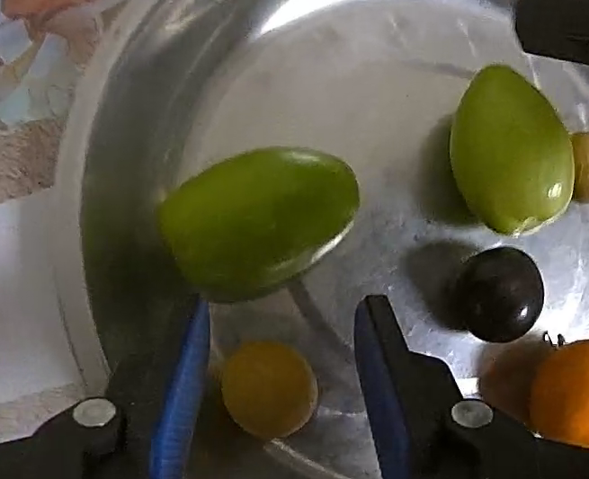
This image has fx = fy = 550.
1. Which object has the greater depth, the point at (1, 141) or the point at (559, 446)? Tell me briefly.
That would be the point at (1, 141).
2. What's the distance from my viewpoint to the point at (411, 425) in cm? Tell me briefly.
About 8 cm from the camera.
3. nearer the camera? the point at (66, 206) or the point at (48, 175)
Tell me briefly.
The point at (66, 206), I think.
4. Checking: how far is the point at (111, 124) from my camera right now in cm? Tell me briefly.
Roughly 15 cm from the viewpoint.
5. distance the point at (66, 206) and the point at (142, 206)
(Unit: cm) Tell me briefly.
Best guess: 3 cm.
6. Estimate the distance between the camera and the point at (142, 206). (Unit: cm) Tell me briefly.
16 cm.
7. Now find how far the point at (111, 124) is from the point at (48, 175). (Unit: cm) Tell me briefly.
4 cm
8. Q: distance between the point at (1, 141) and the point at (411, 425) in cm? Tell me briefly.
About 16 cm.
